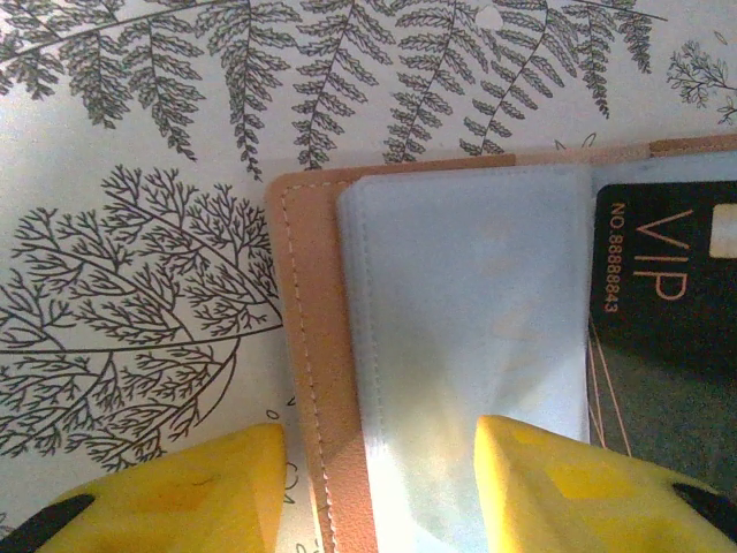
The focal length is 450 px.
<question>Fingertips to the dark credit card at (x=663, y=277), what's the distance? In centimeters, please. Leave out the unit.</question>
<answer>7.0</answer>
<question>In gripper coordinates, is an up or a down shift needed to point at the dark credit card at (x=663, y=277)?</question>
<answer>up</answer>
